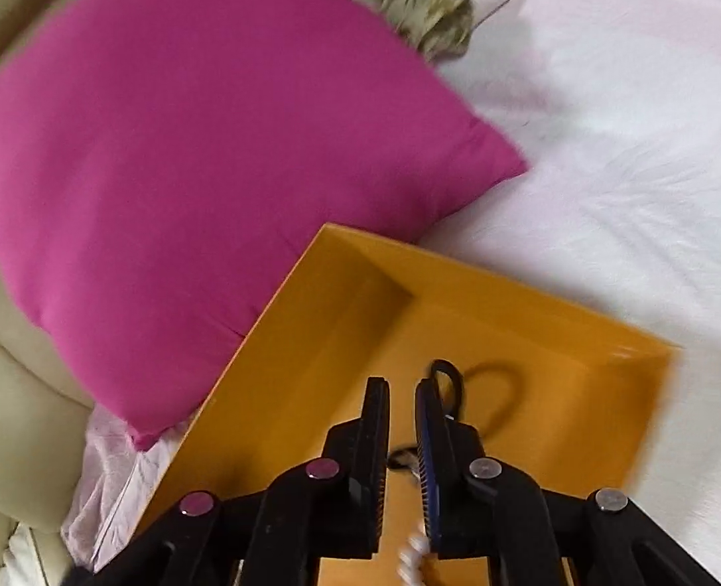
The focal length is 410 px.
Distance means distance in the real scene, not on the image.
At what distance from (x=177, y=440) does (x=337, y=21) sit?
1.116ft

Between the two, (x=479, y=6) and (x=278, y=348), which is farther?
(x=479, y=6)

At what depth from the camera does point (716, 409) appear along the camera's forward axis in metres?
0.141

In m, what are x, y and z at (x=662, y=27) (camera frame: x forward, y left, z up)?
(0.222, -0.255, 0.231)

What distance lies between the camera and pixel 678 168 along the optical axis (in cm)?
22.6

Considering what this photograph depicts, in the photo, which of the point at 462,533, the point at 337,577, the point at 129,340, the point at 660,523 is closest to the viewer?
the point at 462,533

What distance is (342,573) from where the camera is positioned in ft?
0.609

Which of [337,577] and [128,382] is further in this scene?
[128,382]

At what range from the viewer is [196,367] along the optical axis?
9.52 inches

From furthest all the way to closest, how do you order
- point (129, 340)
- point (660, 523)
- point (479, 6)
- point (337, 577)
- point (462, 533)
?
point (479, 6), point (129, 340), point (337, 577), point (660, 523), point (462, 533)

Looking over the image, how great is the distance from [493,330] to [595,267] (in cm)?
7.3

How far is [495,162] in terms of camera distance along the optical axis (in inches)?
10.77

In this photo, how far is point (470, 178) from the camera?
10.53 inches

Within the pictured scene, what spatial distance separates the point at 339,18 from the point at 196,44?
104 millimetres

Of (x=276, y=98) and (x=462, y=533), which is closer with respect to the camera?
(x=462, y=533)

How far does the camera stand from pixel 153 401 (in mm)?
247

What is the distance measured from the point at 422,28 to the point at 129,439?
0.432m

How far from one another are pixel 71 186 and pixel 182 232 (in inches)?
3.34

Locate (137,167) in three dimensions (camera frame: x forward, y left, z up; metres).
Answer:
(0.206, 0.133, 0.072)

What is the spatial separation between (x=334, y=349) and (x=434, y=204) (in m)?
0.115

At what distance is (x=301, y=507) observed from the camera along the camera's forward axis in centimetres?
6.8

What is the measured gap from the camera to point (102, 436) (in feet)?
1.014

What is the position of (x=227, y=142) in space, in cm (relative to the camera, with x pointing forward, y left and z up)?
(21.8, 7.9, 8.7)
